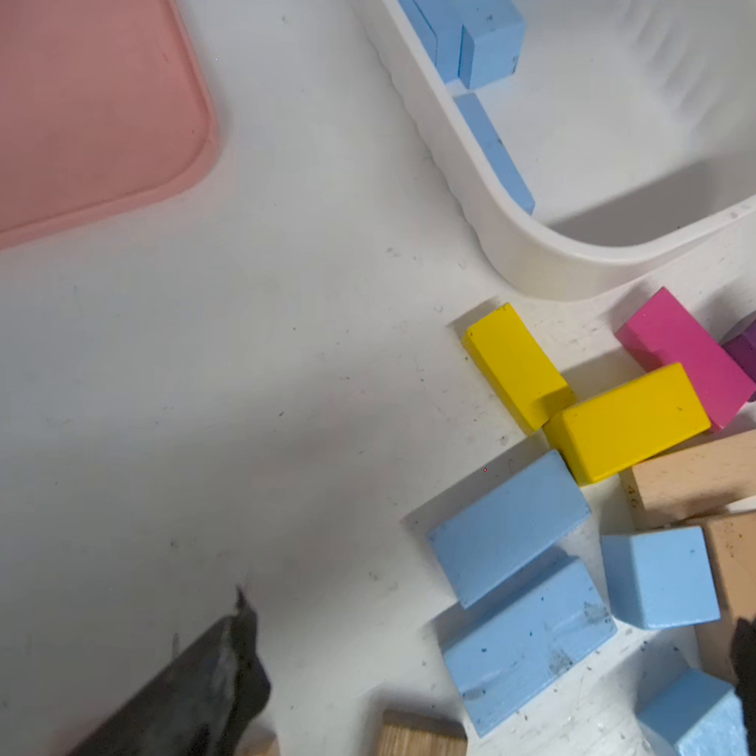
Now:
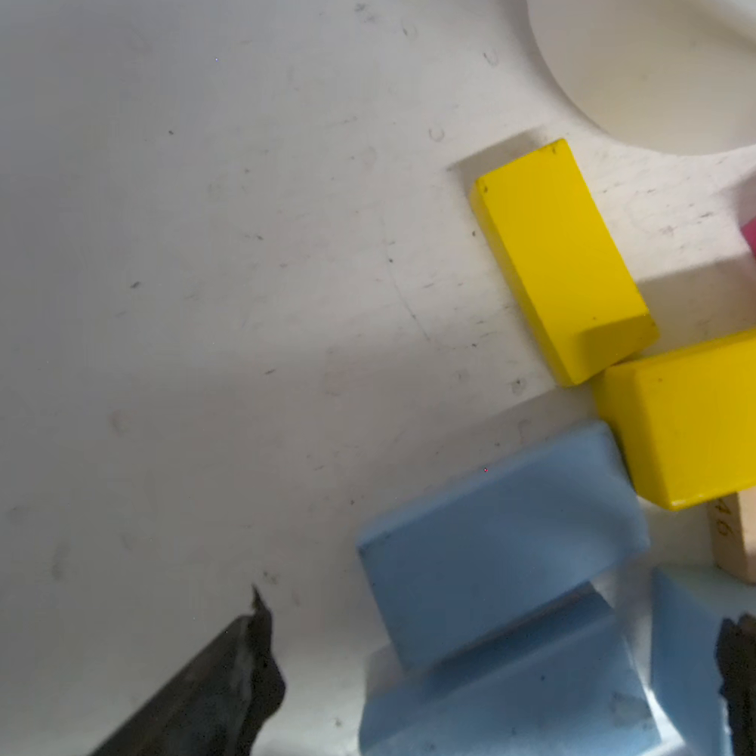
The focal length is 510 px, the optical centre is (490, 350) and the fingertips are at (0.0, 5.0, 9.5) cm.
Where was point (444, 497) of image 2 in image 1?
[472, 502]
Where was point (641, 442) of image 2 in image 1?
[573, 452]
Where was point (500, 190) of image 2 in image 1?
[478, 333]
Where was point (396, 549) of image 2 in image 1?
[450, 534]
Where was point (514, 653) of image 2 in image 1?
[525, 590]
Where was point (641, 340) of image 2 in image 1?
[567, 401]
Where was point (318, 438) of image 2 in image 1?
[393, 486]
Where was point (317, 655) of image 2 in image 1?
[406, 621]
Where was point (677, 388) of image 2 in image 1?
[584, 419]
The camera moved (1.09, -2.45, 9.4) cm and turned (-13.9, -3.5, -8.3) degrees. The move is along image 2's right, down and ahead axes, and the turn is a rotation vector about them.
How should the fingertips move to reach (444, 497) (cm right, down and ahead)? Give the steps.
Match in image 1: (472, 502)
Lens distortion: small
Without the rotation = (472, 502) rotated by (13.9, 3.5, 8.3) degrees = (491, 373)
Shift in y = 373 - 497 = -124 px
Pixels from centre = 373 - 350 = 23 px
Depth = (focal length · move down - pixels from centre · move ahead) / shift = (510 · (-2.45) - 23 · 9.4) / (-124) = (-1249.5 - 216.2) / (-124) = -1465.7 / (-124) = 11.8 cm
Right of the camera ≈ -1.1 cm
Down from the camera ≈ 3.2 cm
From the fingertips = (right, down, depth) - fingertips = (-1.1, 3.2, 11.8) - (0.0, 5.0, 9.5) = (-1.1, -1.8, 2.3) cm
Would closing now pinch that exact spot? no
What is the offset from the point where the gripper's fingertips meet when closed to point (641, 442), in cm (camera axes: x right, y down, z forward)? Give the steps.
Match in image 1: (573, 452)
Lens distortion: small
Without the rotation = (573, 452) rotated by (13.9, 3.5, 8.3) degrees = (597, 341)
Shift in y = 341 - 442 = -101 px
Pixels from centre = 341 - 350 = -9 px
Depth = (focal length · move down - pixels from centre · move ahead) / shift = (510 · (-2.45) - (-9) · 9.4) / (-101) = (-1249.5 - (-84.6)) / (-101) = -1164.9 / (-101) = 11.5 cm
Right of the camera = (x - centre x) · depth / focal length = (641 - 490) · 11.5 / 510 = 3.4 cm
Down from the camera = (y - centre y) · depth / focal length = (442 - 350) · 11.5 / 510 = 2.1 cm
From the fingertips = (right, down, depth) - fingertips = (3.4, 2.1, 11.5) - (0.0, 5.0, 9.5) = (3.4, -2.9, 2.0) cm
Would closing now pinch that exact spot? no
